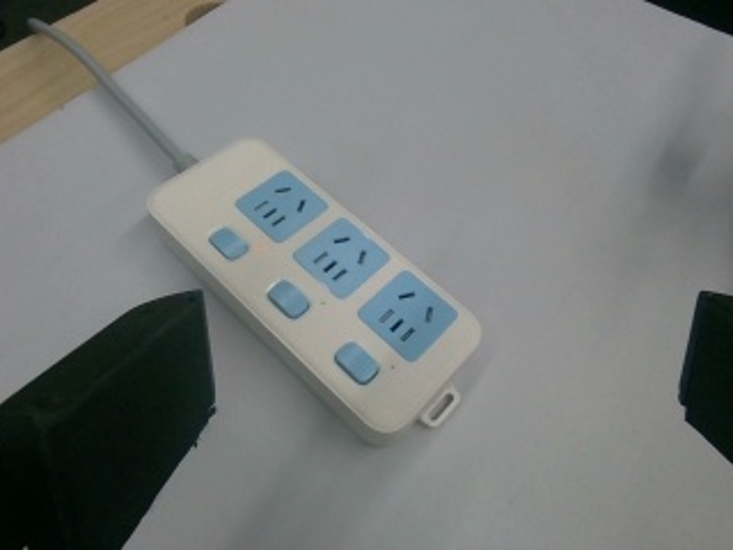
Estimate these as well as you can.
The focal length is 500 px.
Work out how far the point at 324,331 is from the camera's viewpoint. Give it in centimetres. 21.6 cm
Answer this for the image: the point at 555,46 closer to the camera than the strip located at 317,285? No
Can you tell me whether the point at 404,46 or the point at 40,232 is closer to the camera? The point at 40,232
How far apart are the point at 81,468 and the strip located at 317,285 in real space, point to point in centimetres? 16.8 cm
